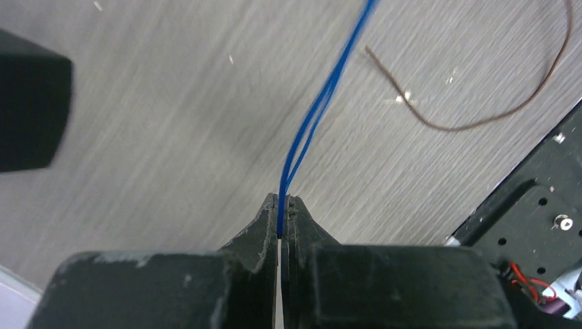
the spot at (168, 221) distance from lens:
246 millimeters
the spot at (456, 176) to the spot at (269, 99) dist:
152 millimeters
the spot at (75, 205) depth estimate:
248 millimeters
